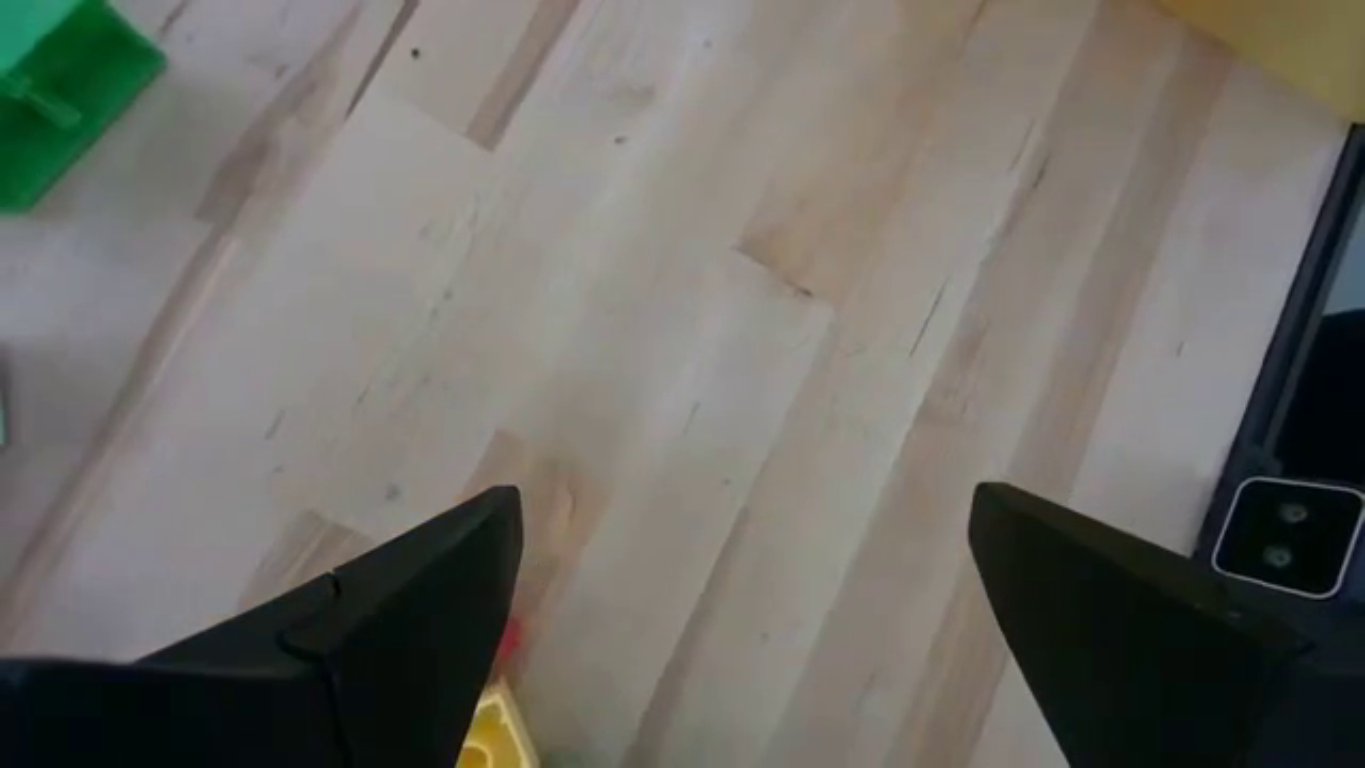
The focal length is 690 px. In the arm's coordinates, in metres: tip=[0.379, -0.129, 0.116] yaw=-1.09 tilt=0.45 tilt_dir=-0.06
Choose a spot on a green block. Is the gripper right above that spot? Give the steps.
Green block: pixel (62, 86)
Going straight down, the gripper lands at: (628, 461)
Error right in the image: about -0.160 m
Error up in the image: about 0.107 m
Image right, in the arm's axes = (cos(yaw), sin(yaw)) = (cos(-1.09), sin(-1.09)) = (0.462, -0.887)
Image up, in the arm's axes = (-sin(yaw), cos(yaw)) = (0.887, 0.462)
Move = error right * image right + error up * image up = -0.160 * (0.462, -0.887) + 0.107 * (0.887, 0.462) = (0.021, 0.191) m
Target = tip + move = (0.379, -0.129) + (0.021, 0.191) = (0.400, 0.062) m
Length of the move = sqrt(0.021^2 + 0.191^2) = 0.192 m
Lined up (within 0.02 m)? 0.192 >= 0.02, so no
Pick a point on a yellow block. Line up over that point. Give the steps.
Yellow block: pixel (495, 734)
Going straight down, the gripper lands at: (628, 461)
Error right in the image: about -0.043 m
Error up in the image: about -0.079 m
Image right, in the arm's axes = (cos(yaw), sin(yaw)) = (cos(-1.09), sin(-1.09)) = (0.462, -0.887)
Image up, in the arm's axes = (-sin(yaw), cos(yaw)) = (0.887, 0.462)
Move = error right * image right + error up * image up = -0.043 * (0.462, -0.887) + (-0.079) * (0.887, 0.462) = (-0.090, 0.002) m
Target = tip + move = (0.379, -0.129) + (-0.090, 0.002) = (0.289, -0.127) m
Length of the move = sqrt((-0.090)^2 + 0.002^2) = 0.090 m
Lined up before moving (within 0.02 m)? 0.090 >= 0.02, so no
